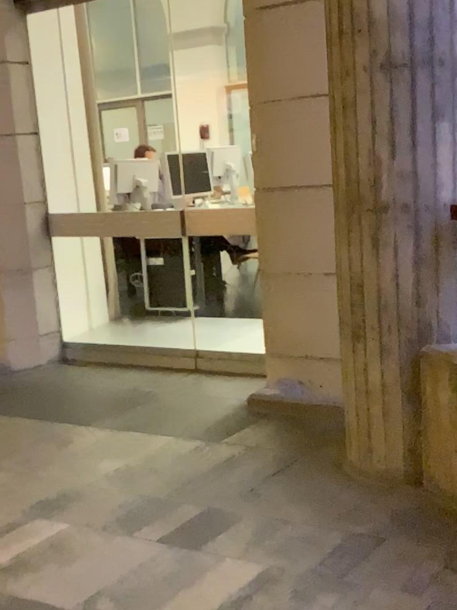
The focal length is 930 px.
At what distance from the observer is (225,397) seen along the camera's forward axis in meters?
4.54

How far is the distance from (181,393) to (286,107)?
1484 mm

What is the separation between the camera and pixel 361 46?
298 cm

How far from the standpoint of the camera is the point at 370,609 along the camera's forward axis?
234 cm

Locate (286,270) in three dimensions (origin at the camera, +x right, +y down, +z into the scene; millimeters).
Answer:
(278, -164, 4479)

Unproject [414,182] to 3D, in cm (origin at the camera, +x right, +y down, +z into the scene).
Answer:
(58, -38, 297)

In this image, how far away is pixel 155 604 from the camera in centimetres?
246

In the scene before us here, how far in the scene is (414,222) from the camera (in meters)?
2.99

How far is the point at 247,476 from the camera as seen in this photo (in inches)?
134

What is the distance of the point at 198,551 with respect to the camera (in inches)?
109

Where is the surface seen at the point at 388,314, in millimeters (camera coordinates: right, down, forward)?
(517, 31, 3061)

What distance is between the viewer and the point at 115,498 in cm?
326

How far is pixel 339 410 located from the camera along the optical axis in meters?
4.01
